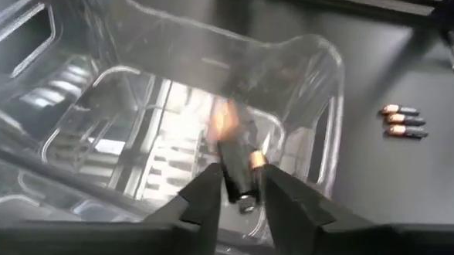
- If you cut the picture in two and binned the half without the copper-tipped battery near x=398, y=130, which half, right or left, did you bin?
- Left
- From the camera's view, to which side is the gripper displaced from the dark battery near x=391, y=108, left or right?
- Left
